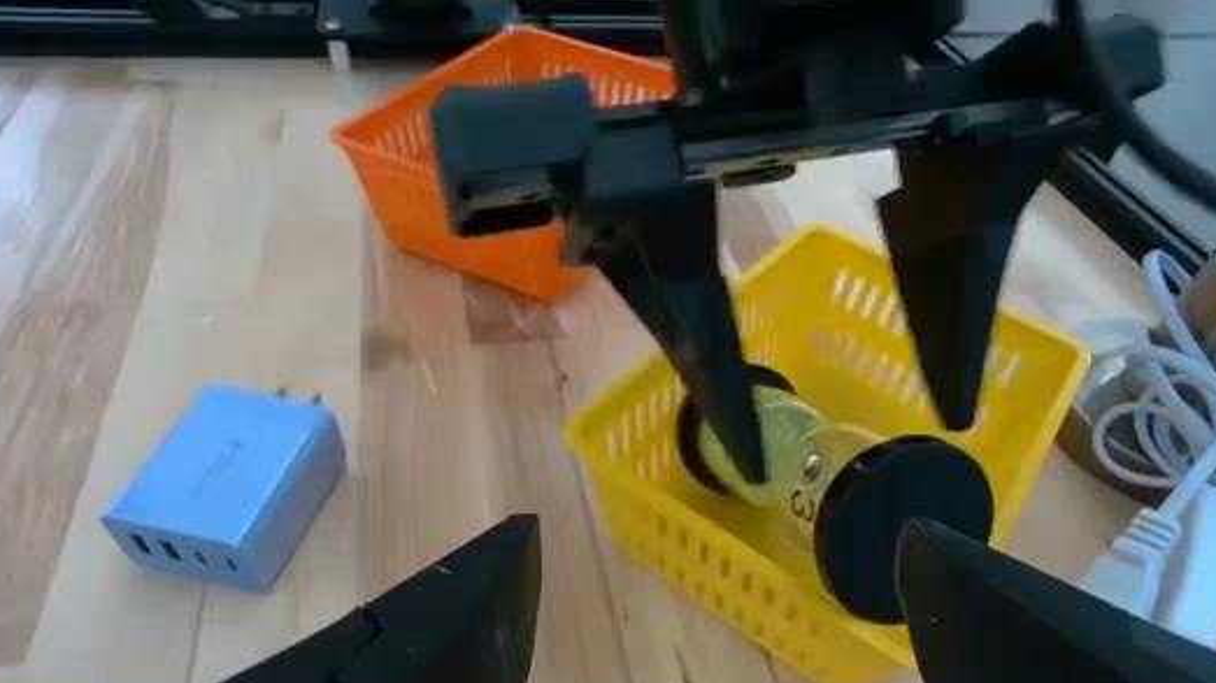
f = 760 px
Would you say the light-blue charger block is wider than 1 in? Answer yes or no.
Yes
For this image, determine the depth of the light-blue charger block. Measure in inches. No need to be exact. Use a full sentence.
The light-blue charger block has a depth from the camera of 9 in.
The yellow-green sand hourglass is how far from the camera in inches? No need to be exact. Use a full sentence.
Along the camera's viewing axis, the yellow-green sand hourglass is 7 in out.
